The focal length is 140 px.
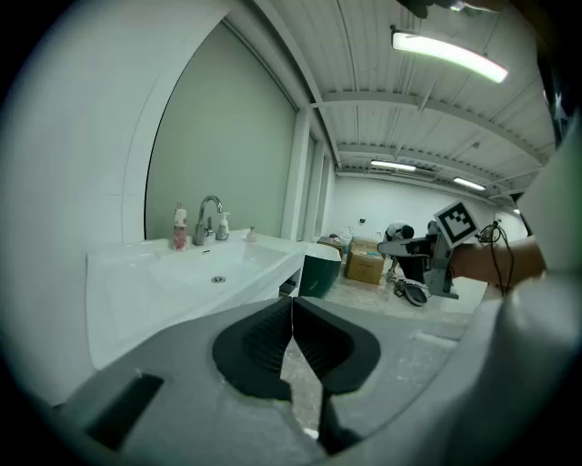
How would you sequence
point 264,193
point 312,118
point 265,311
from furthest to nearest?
point 312,118 > point 264,193 > point 265,311

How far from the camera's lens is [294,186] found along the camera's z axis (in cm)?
171.3

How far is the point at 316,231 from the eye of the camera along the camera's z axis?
3394 millimetres

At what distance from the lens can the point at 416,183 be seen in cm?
332.5

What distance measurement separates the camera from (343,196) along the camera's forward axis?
4.395m

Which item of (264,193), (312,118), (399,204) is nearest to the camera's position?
(264,193)

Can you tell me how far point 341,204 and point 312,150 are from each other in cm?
249.6

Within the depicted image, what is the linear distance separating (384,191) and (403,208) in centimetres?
87.6

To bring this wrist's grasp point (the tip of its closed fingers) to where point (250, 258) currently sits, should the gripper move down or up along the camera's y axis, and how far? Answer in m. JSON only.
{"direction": "down", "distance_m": 0.109}

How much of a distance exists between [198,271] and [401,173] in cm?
516.3

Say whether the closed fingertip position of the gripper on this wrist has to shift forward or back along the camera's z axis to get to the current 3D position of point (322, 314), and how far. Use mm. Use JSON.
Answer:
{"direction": "back", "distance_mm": 34}

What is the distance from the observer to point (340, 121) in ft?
6.648

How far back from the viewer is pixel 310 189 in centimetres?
258.1

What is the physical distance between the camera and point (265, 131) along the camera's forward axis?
3.735 feet

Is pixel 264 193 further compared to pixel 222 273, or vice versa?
pixel 264 193

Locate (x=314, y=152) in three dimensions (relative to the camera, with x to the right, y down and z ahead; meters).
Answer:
(0.448, -1.579, 2.486)

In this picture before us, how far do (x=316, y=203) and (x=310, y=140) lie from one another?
3.864 feet

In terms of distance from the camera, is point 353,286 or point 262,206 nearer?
point 262,206

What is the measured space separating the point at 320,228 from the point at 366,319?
3354mm

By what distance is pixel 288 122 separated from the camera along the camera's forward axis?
1471mm

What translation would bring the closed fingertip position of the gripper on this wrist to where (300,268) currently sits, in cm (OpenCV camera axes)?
(4.9, 18.6, 75.4)

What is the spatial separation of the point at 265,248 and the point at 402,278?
2.707 metres

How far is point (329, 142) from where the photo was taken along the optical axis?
2.641 m

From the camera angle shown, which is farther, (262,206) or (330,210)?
(330,210)

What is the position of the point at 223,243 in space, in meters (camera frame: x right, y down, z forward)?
(-0.365, 0.062, 0.688)

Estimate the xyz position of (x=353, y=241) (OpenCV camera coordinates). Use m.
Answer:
(1.192, 0.189, 2.520)

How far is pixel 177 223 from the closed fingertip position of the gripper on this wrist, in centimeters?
57.3
